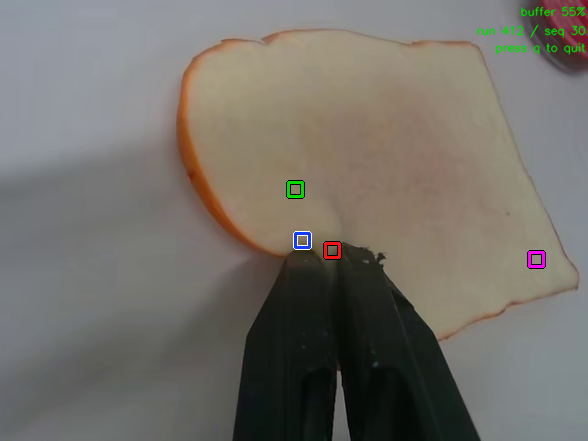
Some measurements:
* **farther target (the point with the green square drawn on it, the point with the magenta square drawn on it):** the point with the magenta square drawn on it
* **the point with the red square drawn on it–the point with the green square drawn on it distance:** 0.7in
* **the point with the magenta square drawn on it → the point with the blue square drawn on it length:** 3.8in
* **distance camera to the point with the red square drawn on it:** 3.8in
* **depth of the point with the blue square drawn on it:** 3.8in
